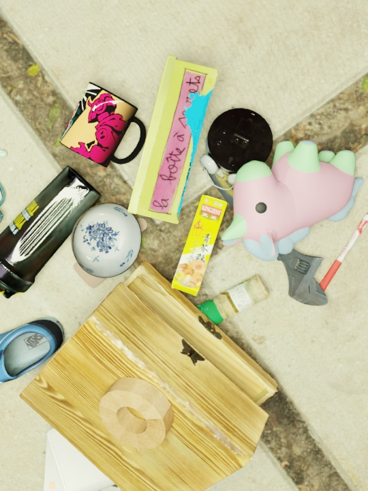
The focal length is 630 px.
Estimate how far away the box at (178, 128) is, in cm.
89.6
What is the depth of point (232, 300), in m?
0.93
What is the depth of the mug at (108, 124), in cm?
93.2
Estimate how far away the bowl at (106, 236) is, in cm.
94.2
